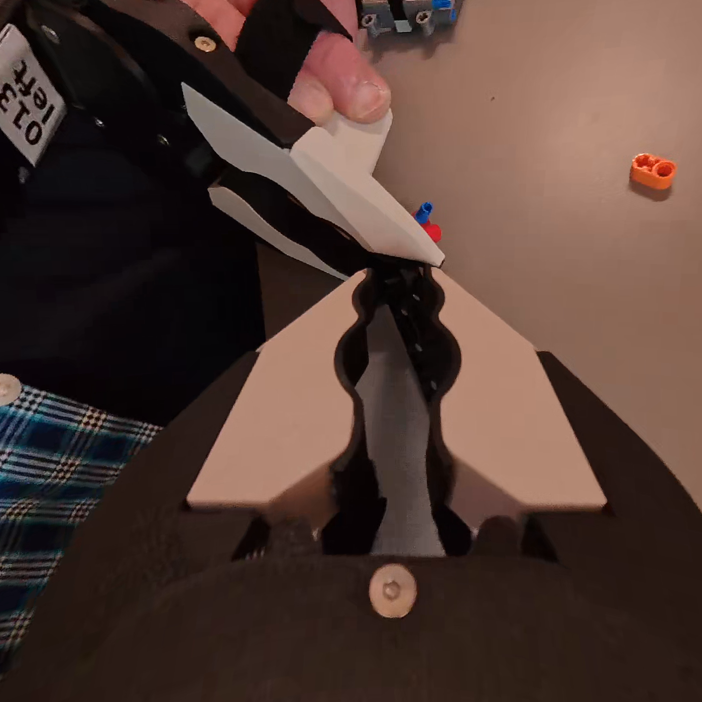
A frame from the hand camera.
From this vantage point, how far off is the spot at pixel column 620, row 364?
About 13.6 cm.

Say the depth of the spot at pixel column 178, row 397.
About 22.6 cm.

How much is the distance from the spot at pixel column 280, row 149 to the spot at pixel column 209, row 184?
About 6.8 cm.

